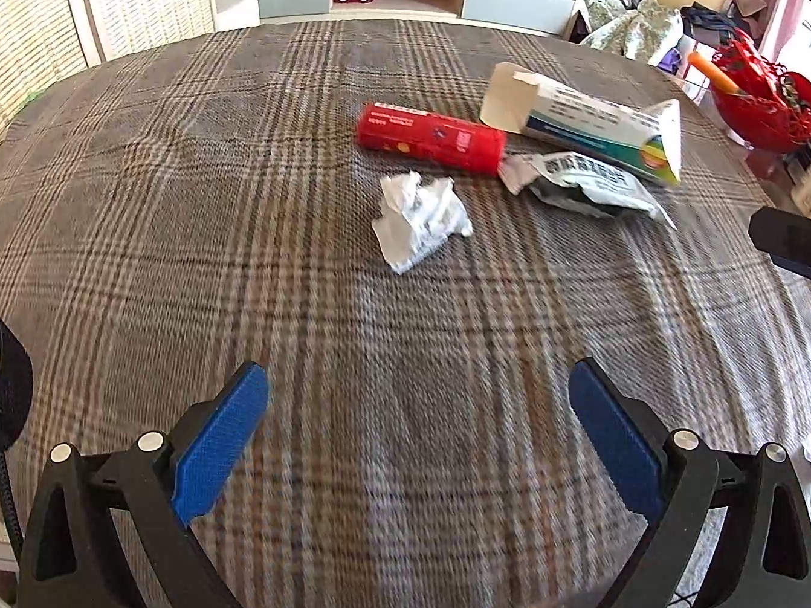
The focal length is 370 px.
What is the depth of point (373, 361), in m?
0.16
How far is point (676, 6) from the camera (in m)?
1.11
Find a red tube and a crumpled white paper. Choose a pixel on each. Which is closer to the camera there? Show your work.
Red tube: pixel (431, 139), depth ≈ 21.9 cm
Crumpled white paper: pixel (420, 221), depth ≈ 16.9 cm
Depths: 16.9 < 21.9
Closer: crumpled white paper
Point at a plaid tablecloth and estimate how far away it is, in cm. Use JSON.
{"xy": [239, 171], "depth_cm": 21.5}
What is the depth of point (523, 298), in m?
0.19
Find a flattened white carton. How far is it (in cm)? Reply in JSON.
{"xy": [590, 123], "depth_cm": 22.7}
